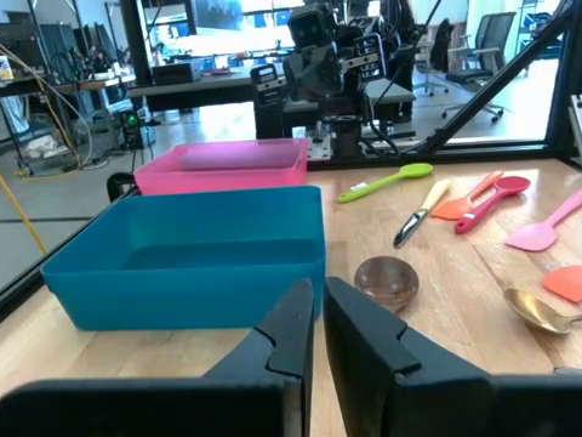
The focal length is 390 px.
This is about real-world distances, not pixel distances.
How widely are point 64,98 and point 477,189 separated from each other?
5029 mm

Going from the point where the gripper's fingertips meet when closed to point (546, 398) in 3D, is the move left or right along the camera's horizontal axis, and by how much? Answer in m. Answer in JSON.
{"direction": "right", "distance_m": 0.017}

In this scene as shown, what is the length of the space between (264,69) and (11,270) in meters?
2.475

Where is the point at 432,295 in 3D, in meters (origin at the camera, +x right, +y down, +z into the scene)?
(0.133, 0.073, 0.374)

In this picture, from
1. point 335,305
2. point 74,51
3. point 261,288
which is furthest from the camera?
point 74,51

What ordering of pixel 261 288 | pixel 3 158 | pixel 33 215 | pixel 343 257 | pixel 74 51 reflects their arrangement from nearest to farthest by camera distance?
1. pixel 261 288
2. pixel 343 257
3. pixel 33 215
4. pixel 74 51
5. pixel 3 158

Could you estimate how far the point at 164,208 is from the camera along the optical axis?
1.626ft

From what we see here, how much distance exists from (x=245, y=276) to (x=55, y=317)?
22.1 cm

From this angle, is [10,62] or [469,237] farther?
[10,62]

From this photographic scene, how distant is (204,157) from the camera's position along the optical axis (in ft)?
2.445

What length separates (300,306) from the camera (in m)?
0.085

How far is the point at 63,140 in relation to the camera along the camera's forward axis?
4.675 metres

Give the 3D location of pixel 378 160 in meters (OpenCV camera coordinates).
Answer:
(0.162, -0.106, 0.734)

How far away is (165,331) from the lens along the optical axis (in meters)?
0.354

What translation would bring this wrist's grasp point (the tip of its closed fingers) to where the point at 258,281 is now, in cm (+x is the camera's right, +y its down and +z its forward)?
(-3.2, 3.1, 21.1)

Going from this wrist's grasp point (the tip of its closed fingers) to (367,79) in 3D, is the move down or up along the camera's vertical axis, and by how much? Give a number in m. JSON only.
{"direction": "up", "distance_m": 0.209}

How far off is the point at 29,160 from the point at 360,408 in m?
5.433

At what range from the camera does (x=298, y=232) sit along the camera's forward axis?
49.6 cm

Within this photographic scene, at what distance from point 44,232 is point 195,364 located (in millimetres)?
3017

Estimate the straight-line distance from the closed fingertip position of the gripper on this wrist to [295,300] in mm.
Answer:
22

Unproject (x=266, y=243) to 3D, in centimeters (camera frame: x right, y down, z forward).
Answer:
(-3.2, 3.2, 49.5)

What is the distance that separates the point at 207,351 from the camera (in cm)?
32.7

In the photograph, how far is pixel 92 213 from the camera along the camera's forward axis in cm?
305.0

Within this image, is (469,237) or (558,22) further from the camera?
(558,22)

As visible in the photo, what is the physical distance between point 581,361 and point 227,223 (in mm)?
372

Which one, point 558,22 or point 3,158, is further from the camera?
point 3,158

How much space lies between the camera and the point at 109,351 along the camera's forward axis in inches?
13.21
